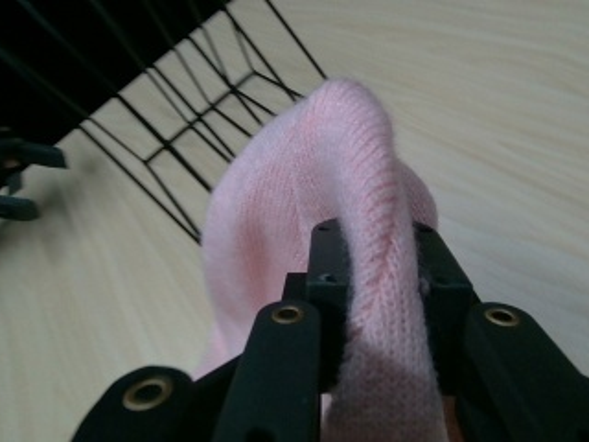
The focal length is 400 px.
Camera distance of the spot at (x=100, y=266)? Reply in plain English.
38.5 cm, roughly.

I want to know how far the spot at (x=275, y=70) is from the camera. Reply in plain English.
Around 44.8 cm.

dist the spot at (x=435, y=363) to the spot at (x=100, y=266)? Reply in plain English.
It comes to 37.1 cm.

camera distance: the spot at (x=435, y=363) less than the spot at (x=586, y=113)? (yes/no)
Yes

